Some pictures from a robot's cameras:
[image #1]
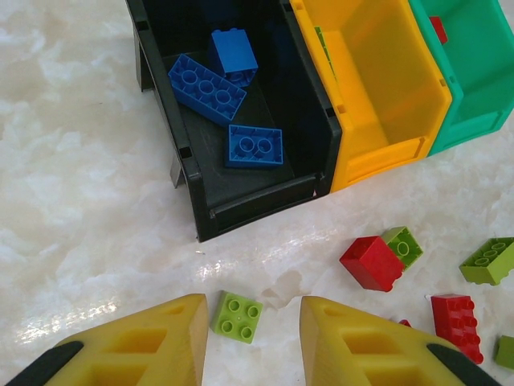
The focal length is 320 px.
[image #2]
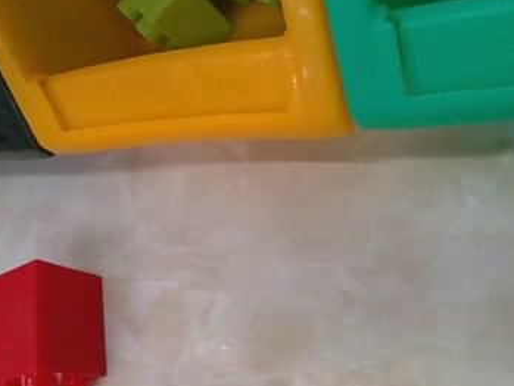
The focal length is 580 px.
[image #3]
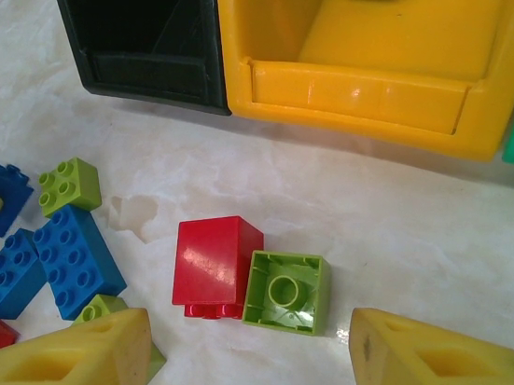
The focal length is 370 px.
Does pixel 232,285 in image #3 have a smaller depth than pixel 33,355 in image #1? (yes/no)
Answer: Yes
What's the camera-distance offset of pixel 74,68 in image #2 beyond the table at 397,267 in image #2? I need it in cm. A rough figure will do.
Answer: 5
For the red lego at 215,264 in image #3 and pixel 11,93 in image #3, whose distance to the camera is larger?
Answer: pixel 11,93 in image #3
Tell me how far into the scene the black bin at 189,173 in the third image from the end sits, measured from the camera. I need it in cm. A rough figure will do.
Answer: 20
